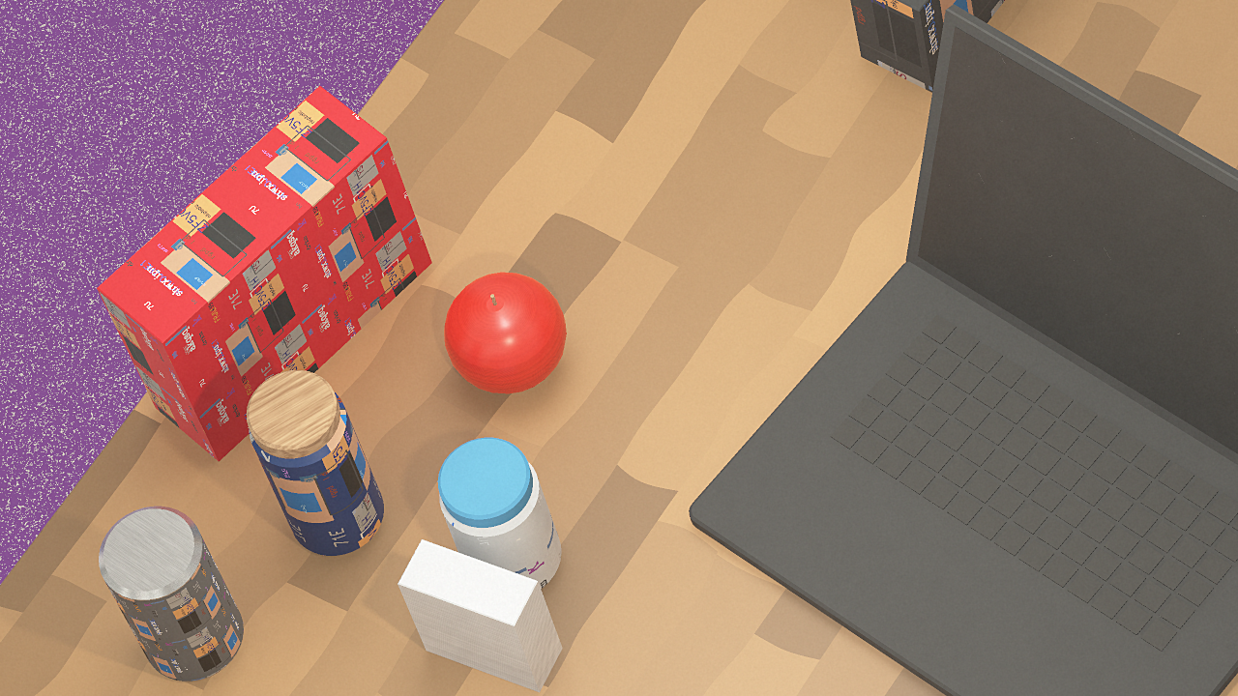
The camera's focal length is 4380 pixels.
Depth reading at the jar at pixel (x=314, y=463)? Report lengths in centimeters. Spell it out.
Two hundred seventy-three centimetres
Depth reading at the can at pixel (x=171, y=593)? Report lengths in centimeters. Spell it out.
Two hundred seventy centimetres
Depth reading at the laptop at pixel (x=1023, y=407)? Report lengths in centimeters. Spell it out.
Two hundred eighty centimetres
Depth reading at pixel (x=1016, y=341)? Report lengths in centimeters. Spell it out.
Two hundred eighty-two centimetres
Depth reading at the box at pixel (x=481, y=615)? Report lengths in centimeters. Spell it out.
Two hundred sixty-nine centimetres
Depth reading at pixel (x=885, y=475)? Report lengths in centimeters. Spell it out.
Two hundred seventy-nine centimetres
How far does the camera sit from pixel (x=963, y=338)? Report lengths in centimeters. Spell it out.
Two hundred eighty-three centimetres
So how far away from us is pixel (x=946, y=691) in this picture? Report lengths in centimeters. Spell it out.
Two hundred seventy-one centimetres
